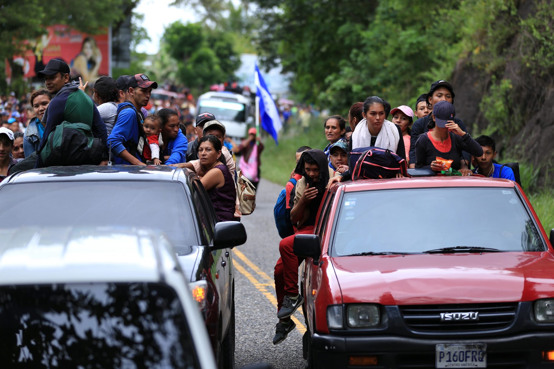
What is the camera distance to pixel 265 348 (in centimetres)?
1416

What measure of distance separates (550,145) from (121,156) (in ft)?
48.2

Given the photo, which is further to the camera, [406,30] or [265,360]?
[406,30]

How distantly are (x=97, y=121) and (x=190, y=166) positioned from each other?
3.67 feet

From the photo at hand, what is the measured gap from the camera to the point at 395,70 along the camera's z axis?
45.6m

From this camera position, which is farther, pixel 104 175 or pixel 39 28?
pixel 39 28

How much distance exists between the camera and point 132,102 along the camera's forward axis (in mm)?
15414

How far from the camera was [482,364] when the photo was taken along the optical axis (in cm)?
917

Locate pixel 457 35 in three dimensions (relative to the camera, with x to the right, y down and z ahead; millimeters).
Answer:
(4487, -3701, 37500)

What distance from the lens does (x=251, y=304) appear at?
58.9 ft

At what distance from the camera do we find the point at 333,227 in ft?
36.4

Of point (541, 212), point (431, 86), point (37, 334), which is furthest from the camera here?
point (541, 212)

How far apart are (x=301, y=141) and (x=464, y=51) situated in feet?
101

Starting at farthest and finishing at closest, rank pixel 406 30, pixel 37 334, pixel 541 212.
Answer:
1. pixel 406 30
2. pixel 541 212
3. pixel 37 334

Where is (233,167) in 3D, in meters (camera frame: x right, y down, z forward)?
(-0.46, -0.18, 15.80)

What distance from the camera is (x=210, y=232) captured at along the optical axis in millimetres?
10922

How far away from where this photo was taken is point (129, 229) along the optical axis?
6598mm

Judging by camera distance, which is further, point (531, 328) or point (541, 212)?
point (541, 212)

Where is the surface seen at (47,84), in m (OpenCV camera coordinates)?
(-2.13, -0.93, 14.01)

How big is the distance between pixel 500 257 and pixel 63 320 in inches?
195

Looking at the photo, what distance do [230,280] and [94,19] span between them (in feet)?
223

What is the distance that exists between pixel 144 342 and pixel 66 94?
796 cm

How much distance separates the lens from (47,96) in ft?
52.7
